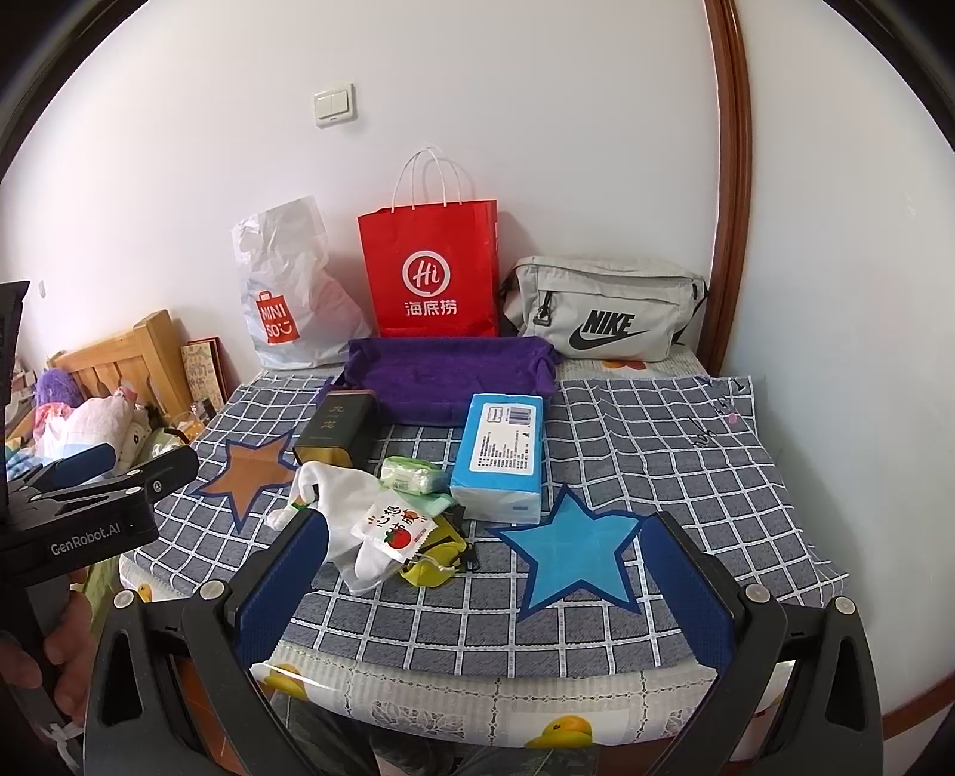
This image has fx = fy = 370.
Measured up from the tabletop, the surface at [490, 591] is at 0.0 centimetres.
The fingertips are 21.7 centimetres off the tabletop.
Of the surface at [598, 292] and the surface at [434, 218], the surface at [434, 218] is higher.
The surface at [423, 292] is 11.7 centimetres above the tabletop.
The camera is 32.3 centimetres above the tabletop.
